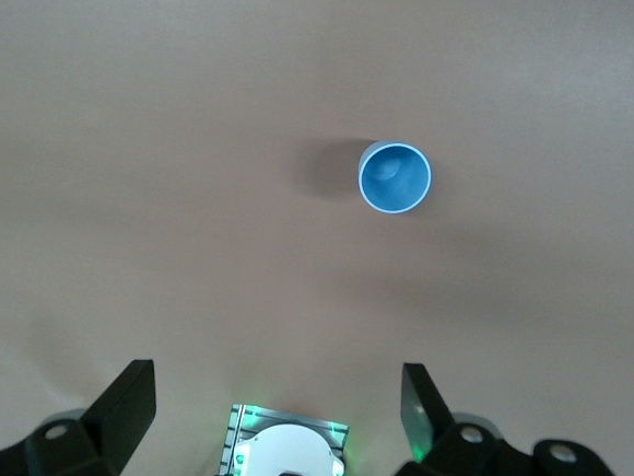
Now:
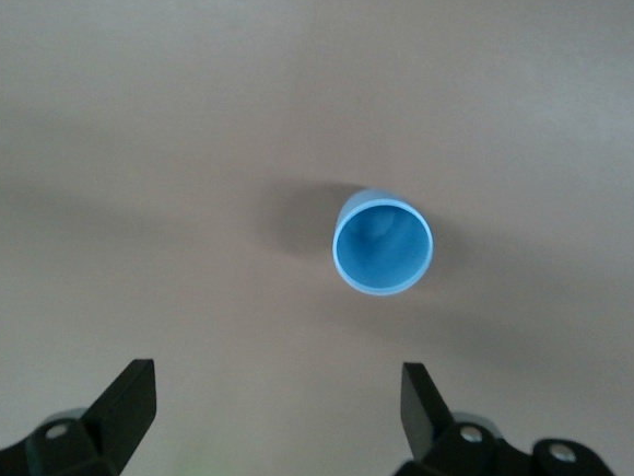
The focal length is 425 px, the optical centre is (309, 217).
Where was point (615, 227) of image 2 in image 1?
[571, 160]
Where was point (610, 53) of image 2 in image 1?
[558, 26]
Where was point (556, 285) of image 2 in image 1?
[529, 209]
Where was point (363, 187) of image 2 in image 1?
[376, 140]
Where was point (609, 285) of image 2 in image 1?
[569, 207]
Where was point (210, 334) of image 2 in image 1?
[260, 266]
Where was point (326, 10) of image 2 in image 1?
[341, 5]
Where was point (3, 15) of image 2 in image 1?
[93, 24]
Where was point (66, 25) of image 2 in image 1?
[141, 28]
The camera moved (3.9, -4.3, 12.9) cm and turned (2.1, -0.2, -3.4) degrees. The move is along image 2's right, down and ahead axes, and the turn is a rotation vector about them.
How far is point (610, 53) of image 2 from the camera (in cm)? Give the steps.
In image 1: (558, 26)
Lens distortion: small
Without the rotation = (558, 26) rotated by (-2.1, 0.2, 3.4) degrees = (567, 59)
Disparity in x = 567 - 610 = -43 px
Pixels from centre = 567 - 309 = 258 px
Depth = (focal length * move right - pixels from centre * move ahead) / disparity = (425 * 3.9 - 258 * 12.9) / (-43) = (1657.5 - 3328.2) / (-43) = -1670.7 / (-43) = 38.9 cm
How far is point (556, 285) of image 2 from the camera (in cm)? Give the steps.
In image 1: (529, 209)
Lens distortion: small
Without the rotation = (529, 209) rotated by (-2.1, 0.2, 3.4) degrees = (531, 238)
Disparity in y = 238 - 285 = -47 px
Pixels from centre = 238 - 217 = 21 px
Depth = (focal length * move down - pixels from centre * move ahead) / disparity = (425 * (-4.3) - 21 * 12.9) / (-47) = (-1827.5 - 270.9) / (-47) = -2098.4 / (-47) = 44.6 cm
